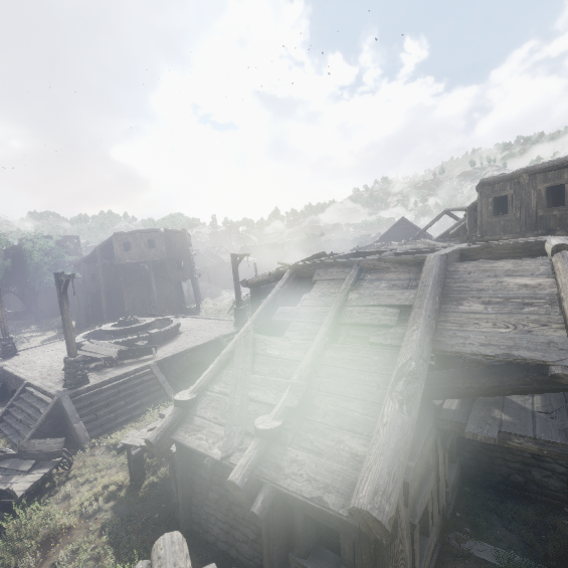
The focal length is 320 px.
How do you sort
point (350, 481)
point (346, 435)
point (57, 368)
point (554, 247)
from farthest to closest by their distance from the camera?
point (57, 368), point (554, 247), point (346, 435), point (350, 481)

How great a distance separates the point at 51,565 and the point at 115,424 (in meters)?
5.76

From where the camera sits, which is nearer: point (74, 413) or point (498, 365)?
point (498, 365)

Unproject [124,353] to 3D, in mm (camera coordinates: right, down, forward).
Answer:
(-8039, 3488, 16198)

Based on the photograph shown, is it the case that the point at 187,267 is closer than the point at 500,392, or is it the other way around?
the point at 500,392

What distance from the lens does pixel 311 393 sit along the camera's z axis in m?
6.40

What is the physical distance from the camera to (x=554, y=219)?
1405cm

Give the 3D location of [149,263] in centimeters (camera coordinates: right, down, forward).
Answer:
(-1132, -168, 2689)

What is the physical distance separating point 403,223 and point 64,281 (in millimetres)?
41280

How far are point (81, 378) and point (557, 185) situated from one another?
2207 cm

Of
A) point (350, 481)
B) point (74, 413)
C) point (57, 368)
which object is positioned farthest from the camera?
point (57, 368)

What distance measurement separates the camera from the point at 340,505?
457cm

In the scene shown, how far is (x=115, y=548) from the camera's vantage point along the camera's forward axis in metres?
7.43

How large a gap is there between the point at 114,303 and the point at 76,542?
125 ft

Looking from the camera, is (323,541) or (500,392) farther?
(323,541)

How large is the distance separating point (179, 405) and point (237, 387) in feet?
4.70

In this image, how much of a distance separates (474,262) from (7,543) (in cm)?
1299

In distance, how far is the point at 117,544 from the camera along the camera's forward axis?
7523 millimetres

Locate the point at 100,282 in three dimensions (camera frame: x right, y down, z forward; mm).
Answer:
(-20899, -103, 36395)

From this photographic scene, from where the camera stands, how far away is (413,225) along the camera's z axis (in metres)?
42.9

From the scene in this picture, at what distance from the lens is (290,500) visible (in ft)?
19.3

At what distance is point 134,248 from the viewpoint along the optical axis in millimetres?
32687

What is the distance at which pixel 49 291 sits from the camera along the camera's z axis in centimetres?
4389
